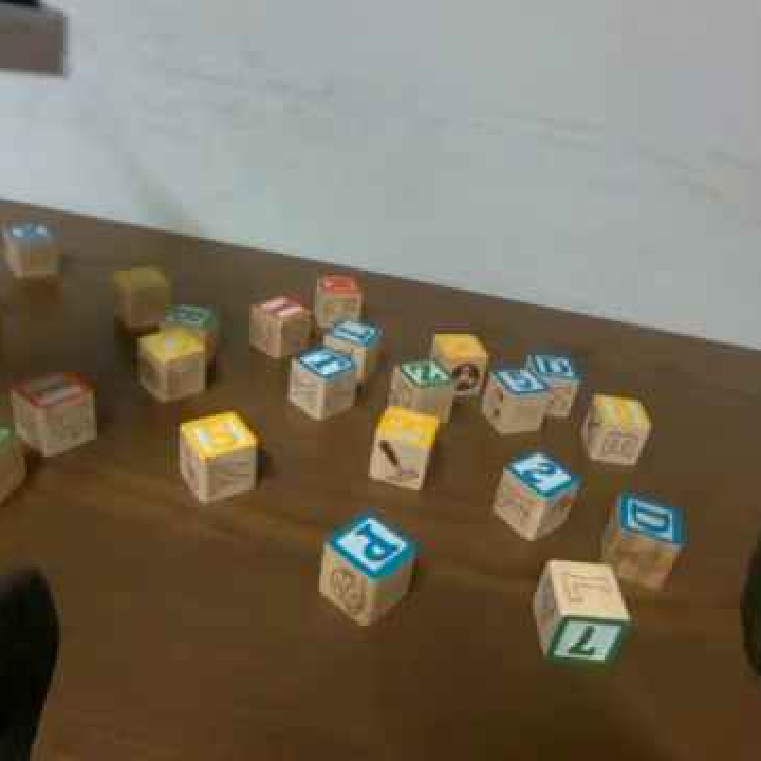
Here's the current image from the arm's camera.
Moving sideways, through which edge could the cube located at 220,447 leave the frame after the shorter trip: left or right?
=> left
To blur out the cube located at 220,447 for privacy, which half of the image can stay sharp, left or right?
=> right
